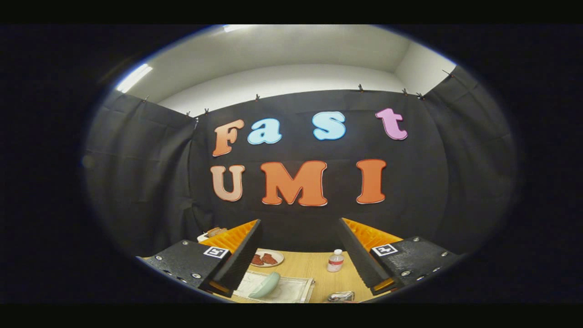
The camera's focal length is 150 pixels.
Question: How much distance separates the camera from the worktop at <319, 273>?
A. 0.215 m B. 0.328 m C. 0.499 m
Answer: C.

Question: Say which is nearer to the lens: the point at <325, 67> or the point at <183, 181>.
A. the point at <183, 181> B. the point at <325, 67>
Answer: A.

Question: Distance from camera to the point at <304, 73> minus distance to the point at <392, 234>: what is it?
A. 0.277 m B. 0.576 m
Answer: B.

